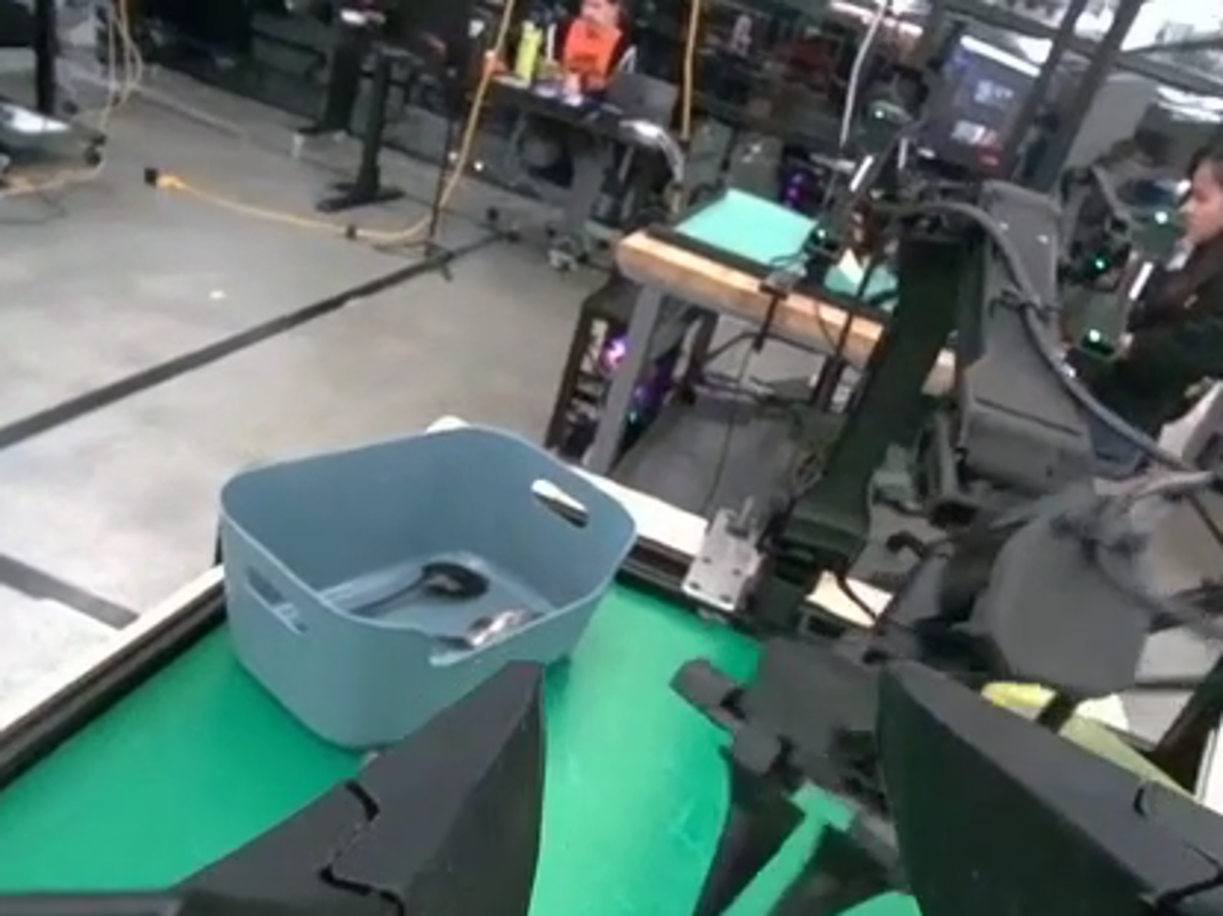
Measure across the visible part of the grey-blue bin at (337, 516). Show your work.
Physical size ≈ 28.4 cm
Edge pixels: (232, 624), (633, 541)
Apparent size = √((633 - 232)² + (624 - 541)²) = 409 px
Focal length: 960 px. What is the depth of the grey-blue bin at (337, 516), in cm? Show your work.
Depth = focal length × physical size / apparent size = 960 × 28.4 / 409 = 66.7 cm
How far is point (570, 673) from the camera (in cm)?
72.6
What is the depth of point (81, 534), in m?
1.94
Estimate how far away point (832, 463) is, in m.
0.75
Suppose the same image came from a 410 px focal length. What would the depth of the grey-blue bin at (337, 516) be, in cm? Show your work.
Depth = focal length × physical size / apparent size = 410 × 28.4 / 409 = 28.5 cm
